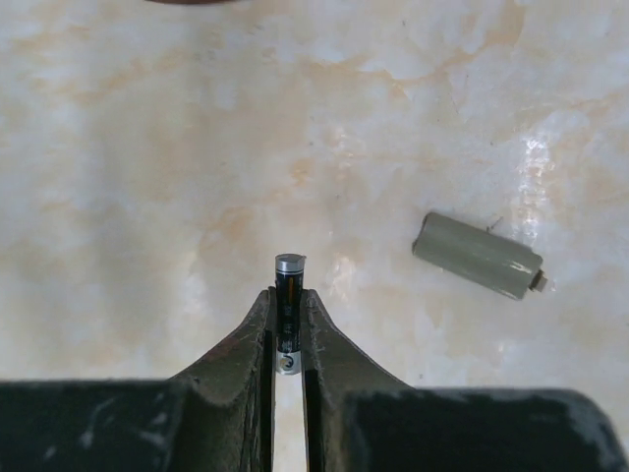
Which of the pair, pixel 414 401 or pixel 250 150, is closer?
pixel 414 401

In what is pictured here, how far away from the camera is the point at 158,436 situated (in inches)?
1.32

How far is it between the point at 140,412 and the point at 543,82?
0.211m

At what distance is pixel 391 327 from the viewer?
0.230 metres

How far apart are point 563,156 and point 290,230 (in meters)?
0.134

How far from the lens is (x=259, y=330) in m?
0.103

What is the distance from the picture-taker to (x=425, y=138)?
20.4 centimetres

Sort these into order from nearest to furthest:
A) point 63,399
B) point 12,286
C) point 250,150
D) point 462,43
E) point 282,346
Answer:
1. point 63,399
2. point 282,346
3. point 462,43
4. point 250,150
5. point 12,286

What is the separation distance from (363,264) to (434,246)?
0.037m

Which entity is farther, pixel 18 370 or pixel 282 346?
pixel 18 370

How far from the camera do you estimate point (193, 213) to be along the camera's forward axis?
0.236 metres

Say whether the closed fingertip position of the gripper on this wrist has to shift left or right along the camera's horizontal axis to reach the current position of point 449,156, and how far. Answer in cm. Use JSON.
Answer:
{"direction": "right", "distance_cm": 7.3}

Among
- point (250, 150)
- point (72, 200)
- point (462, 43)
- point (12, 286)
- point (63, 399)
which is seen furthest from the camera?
point (12, 286)

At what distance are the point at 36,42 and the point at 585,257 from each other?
0.307 m

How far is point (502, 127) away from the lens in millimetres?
197

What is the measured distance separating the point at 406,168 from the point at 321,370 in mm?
148

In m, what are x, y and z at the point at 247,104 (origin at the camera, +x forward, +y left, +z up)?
(0.216, 0.034, 0.067)

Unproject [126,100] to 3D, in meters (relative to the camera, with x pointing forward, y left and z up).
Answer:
(0.228, 0.103, 0.074)

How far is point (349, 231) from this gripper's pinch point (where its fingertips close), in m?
0.081

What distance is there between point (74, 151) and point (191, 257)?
9.1 cm

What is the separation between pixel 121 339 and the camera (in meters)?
0.266

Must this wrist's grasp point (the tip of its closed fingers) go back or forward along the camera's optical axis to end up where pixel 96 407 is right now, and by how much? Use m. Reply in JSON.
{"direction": "back", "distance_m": 0.116}

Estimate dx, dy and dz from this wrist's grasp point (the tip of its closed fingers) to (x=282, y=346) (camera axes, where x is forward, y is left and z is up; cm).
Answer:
(-0.9, 0.2, -1.5)

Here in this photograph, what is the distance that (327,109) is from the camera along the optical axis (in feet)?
0.687

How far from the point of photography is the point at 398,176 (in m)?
0.211

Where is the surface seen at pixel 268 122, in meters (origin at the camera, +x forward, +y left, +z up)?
(0.216, 0.023, 0.058)

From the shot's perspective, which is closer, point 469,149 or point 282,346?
point 282,346
